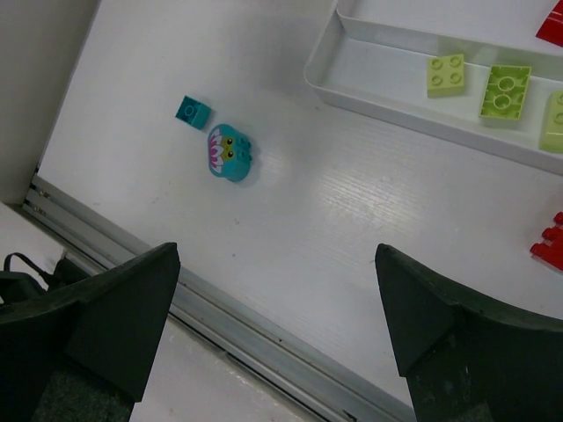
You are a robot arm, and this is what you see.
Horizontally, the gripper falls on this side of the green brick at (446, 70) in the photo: left
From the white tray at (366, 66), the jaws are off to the left as seen in the photo.
